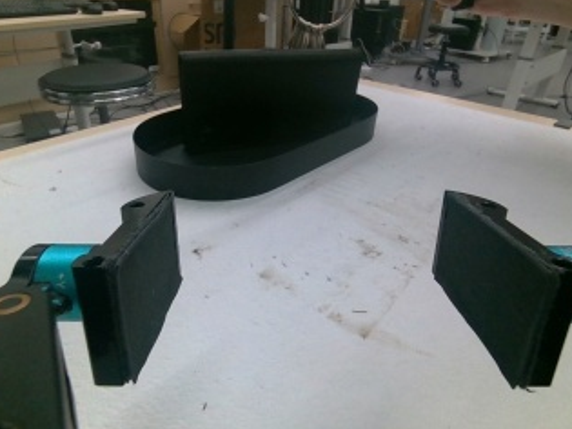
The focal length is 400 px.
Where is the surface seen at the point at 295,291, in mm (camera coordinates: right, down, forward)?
(5, 46, 235)

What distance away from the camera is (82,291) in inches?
2.74

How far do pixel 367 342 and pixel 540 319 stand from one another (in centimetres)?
14.2

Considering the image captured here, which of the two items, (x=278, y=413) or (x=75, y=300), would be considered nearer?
(x=75, y=300)

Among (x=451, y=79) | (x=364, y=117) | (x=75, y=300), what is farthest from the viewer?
(x=451, y=79)

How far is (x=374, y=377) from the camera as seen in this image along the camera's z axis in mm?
189

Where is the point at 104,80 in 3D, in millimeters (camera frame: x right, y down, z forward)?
(-503, -369, 1066)

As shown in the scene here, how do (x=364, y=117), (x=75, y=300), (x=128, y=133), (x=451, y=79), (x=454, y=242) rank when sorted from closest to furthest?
(x=75, y=300) → (x=454, y=242) → (x=128, y=133) → (x=364, y=117) → (x=451, y=79)

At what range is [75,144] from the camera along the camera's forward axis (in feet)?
1.33

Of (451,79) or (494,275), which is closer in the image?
(494,275)

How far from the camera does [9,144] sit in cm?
189.4

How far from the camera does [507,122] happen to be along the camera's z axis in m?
0.53

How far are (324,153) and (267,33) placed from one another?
2.33 meters

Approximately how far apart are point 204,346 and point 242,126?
9.92 inches

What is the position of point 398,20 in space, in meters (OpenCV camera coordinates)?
(0.999, -1.724, 3.521)

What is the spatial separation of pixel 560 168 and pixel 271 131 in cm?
29.8

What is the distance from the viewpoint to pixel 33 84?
1.79 meters

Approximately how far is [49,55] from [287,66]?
193.9 centimetres

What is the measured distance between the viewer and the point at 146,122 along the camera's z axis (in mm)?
379

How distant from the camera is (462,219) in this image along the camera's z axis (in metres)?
0.10

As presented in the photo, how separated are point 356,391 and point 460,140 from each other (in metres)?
0.37

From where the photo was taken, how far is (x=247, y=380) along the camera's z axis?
183 mm

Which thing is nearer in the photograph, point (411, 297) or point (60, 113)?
point (411, 297)
